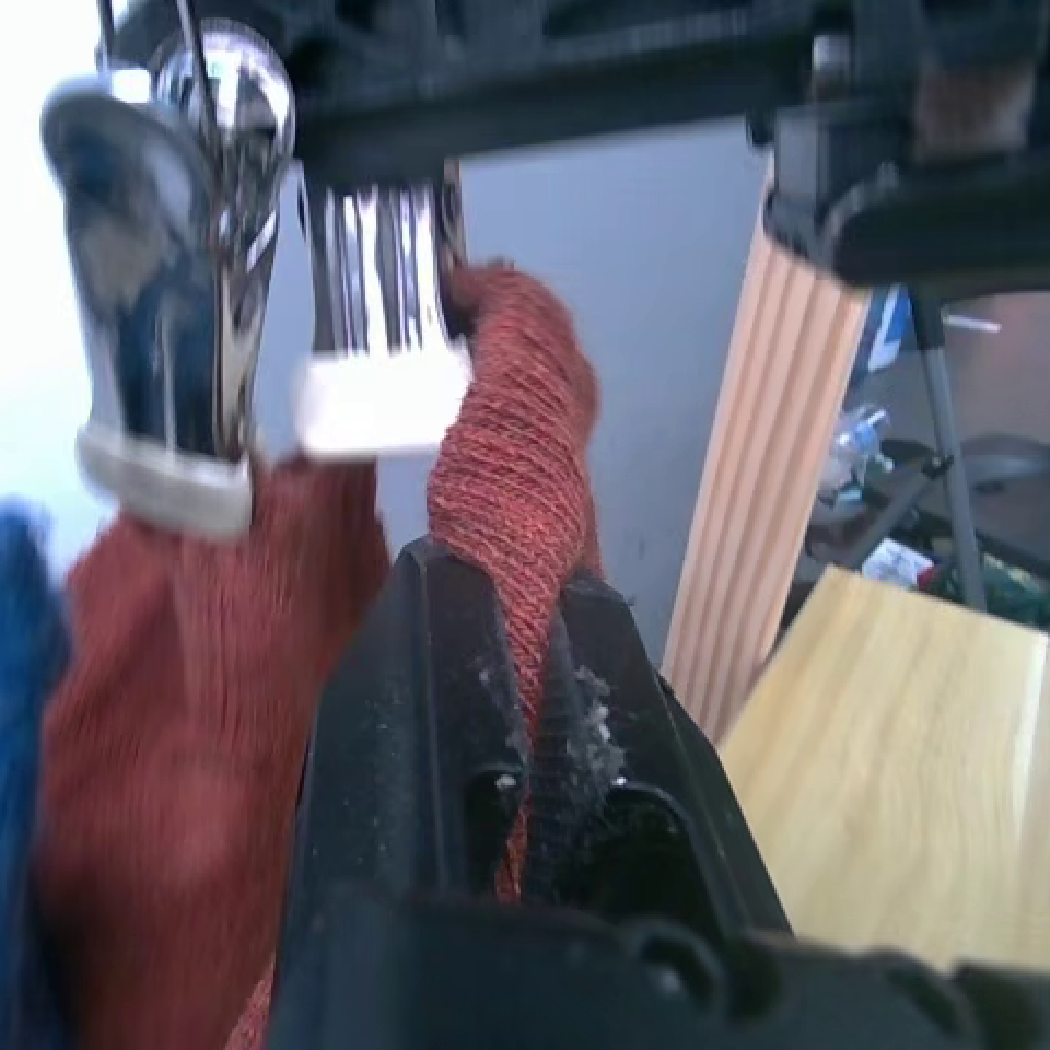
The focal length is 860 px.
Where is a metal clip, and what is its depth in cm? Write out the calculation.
Pixel: (377, 329)
Edges: (381, 457), (386, 188)
Size in the image = sqrt((386 - 381)**2 + (457 - 188)**2) = 269 px
Real size ~ 3.3 cm
Depth = focal length * real size / size in the image = 860 * 3.3 / 269 = 10.6 cm
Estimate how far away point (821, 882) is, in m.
0.31
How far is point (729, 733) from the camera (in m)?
0.38
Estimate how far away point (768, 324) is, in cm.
35.3
